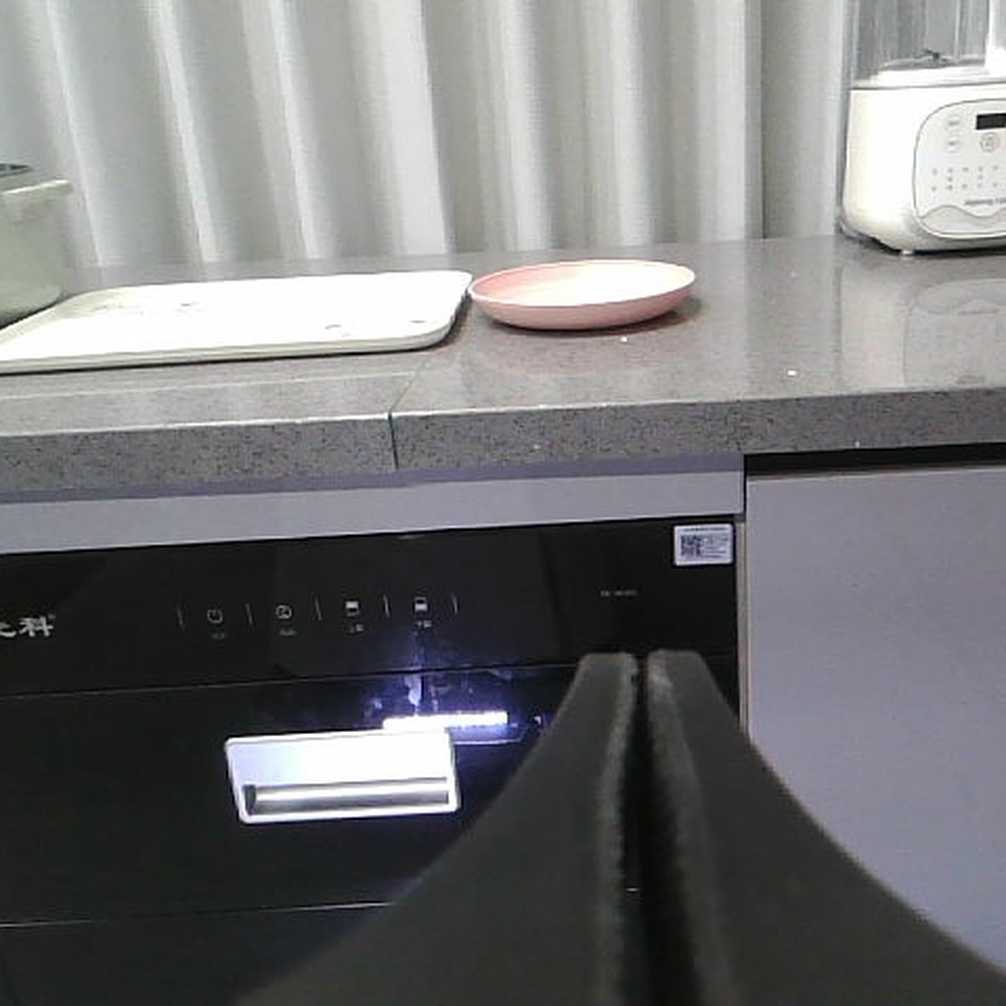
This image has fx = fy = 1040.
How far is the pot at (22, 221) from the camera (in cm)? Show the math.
Real size ≈ 13.0 cm
Edges: (22, 166), (22, 317)
Size in the image = 317 − 166 = 151 px
Depth = focal length × real size / size in the image = 1040 × 13.0 / 151 = 89.5 cm
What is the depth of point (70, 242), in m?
1.272
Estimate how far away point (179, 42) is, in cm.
116.4
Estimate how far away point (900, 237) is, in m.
1.078
